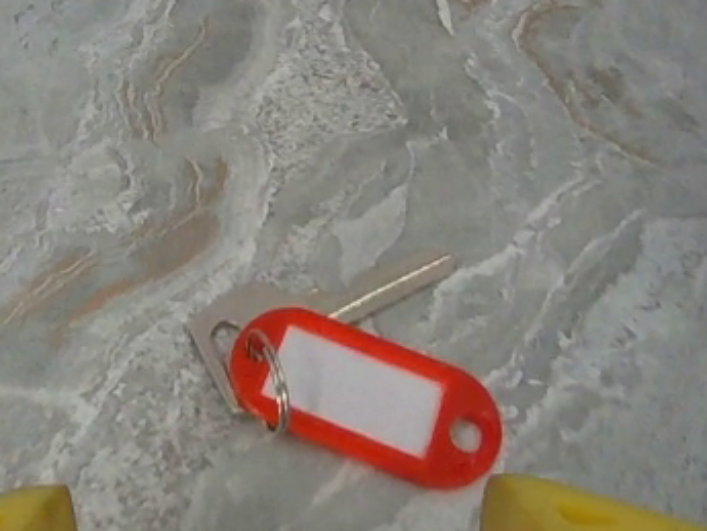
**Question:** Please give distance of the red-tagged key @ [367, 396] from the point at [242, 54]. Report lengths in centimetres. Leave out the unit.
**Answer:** 8.8

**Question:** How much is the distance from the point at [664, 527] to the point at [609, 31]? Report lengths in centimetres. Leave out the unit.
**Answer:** 14.8

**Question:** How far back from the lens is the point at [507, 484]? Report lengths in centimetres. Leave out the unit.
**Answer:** 8.9

